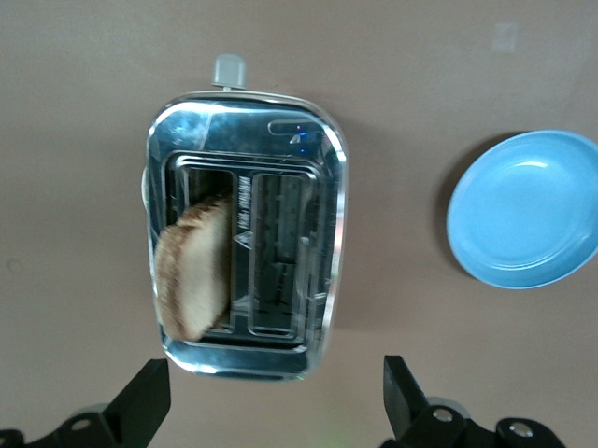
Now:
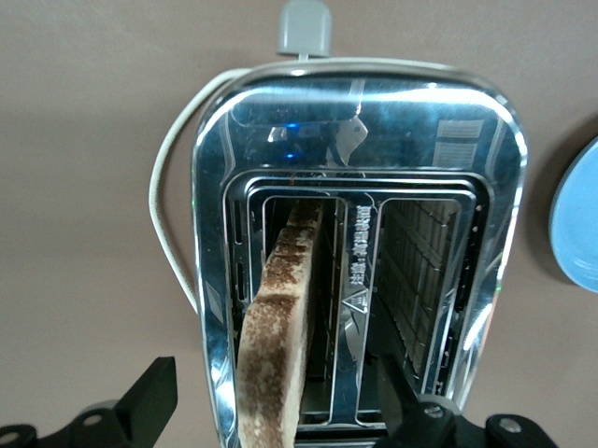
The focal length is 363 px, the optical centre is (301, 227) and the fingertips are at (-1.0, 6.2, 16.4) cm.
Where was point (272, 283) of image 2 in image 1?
[187, 219]
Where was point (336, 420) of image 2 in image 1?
[238, 331]
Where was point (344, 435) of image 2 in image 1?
[244, 343]
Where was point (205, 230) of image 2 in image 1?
[151, 185]
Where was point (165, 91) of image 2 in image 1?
[158, 106]
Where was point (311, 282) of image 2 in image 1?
[225, 232]
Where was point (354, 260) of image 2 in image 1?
[239, 211]
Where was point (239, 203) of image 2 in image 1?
[174, 172]
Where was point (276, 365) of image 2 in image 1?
[175, 257]
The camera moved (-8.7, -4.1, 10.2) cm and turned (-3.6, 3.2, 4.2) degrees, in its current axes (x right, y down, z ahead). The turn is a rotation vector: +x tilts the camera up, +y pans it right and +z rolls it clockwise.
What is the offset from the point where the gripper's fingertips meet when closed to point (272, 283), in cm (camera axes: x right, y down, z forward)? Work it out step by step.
Same point in image 1: (187, 219)
Lens distortion: small
With the camera's turn undone = (187, 219) rotated by (3.6, -3.2, -4.2) degrees = (163, 205)
Disparity in x = 163 - 272 = -109 px
Pixels from centre = 163 - 301 = -138 px
Depth = (focal length · move right - pixels from centre · move ahead) / disparity = (363 · (-8.7) - (-138) · 10.2) / (-109) = (-3158.1 - (-1407.6)) / (-109) = -1750.5 / (-109) = 16.1 cm
Right of the camera = (x - centre x) · depth / focal length = (272 - 301) · 16.1 / 363 = -1.3 cm
Down from the camera = (y - centre y) · depth / focal length = (283 - 227) · 16.1 / 363 = 2.5 cm
From the fingertips = (right, down, depth) - fingertips = (-1.3, 2.5, 16.1) - (-1.0, 6.2, 16.4) = (-0.3, -3.7, -0.3) cm
Is that point where the fingertips would close? no
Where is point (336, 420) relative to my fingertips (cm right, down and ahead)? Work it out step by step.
Same point in image 1: (238, 331)
Lens distortion: small
With the camera's turn undone = (238, 331) rotated by (3.6, -3.2, -4.2) degrees = (225, 313)
Disparity in x = 225 - 336 = -111 px
Pixels from centre = 225 - 301 = -76 px
Depth = (focal length · move right - pixels from centre · move ahead) / disparity = (363 · (-8.7) - (-76) · 10.2) / (-111) = (-3158.1 - (-775.2)) / (-111) = -2382.9 / (-111) = 21.5 cm
Right of the camera = (x - centre x) · depth / focal length = (336 - 301) · 21.5 / 363 = 2.1 cm
Down from the camera = (y - centre y) · depth / focal length = (420 - 227) · 21.5 / 363 = 11.4 cm
From the fingertips = (right, down, depth) - fingertips = (2.1, 11.4, 21.5) - (-1.0, 6.2, 16.4) = (3.1, 5.2, 5.1) cm
Is that point where the fingertips would close? no
